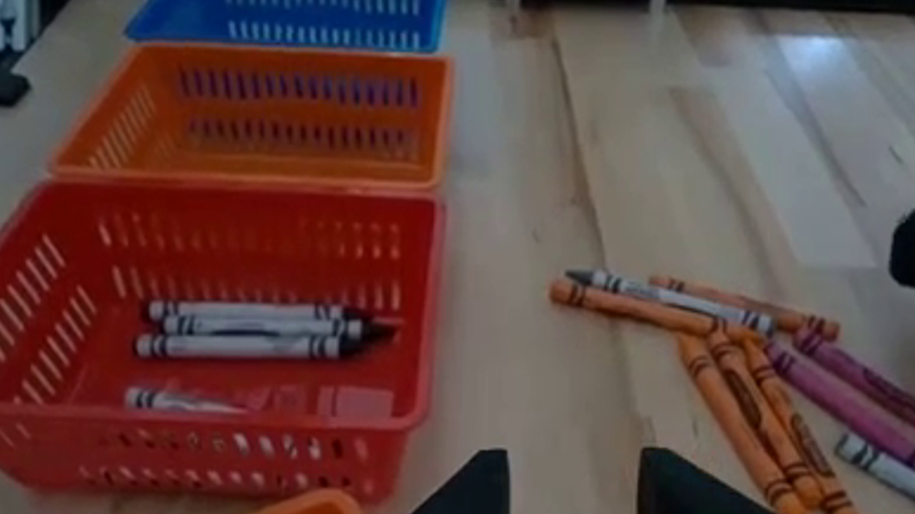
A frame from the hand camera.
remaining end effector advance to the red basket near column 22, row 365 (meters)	0.15
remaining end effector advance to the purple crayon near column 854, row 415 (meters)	0.17
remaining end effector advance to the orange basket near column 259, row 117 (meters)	0.31
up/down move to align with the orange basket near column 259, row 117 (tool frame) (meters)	up by 0.03
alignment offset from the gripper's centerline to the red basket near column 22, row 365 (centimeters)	left by 17, then down by 4
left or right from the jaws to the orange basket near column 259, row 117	left
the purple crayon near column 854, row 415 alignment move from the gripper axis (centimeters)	right by 13, then down by 7
